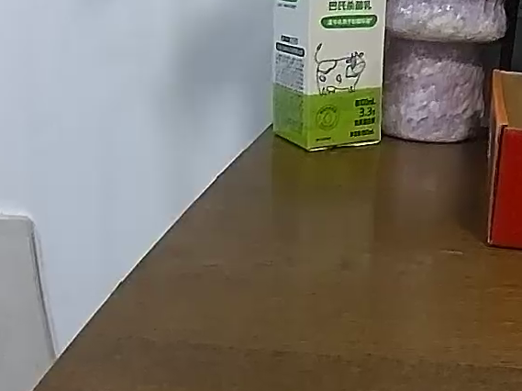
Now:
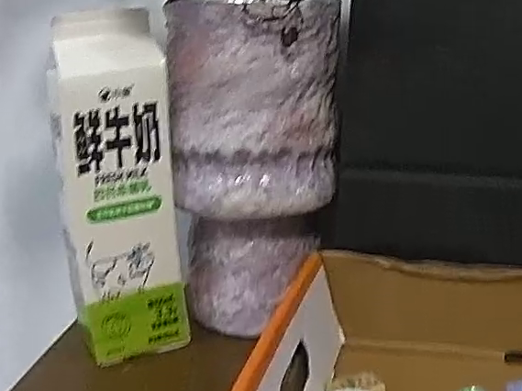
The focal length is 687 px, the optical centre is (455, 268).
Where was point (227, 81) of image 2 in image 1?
out of view
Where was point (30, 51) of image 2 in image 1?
out of view
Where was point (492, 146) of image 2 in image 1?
out of view
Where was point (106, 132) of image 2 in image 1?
out of view
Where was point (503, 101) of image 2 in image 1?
out of view
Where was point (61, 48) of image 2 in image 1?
out of view
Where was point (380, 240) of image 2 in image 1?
out of view
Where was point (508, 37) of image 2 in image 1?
out of view
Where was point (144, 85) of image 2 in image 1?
out of view
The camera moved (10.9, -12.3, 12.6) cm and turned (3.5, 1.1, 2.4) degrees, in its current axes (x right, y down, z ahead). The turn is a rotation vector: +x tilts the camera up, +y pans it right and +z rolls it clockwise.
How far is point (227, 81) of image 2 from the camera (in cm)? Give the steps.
In image 1: out of view, so can't triangulate
Depth by eye: about 40.1 cm
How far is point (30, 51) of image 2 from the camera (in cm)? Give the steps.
In image 1: out of view, so can't triangulate
Depth by eye: about 50.3 cm
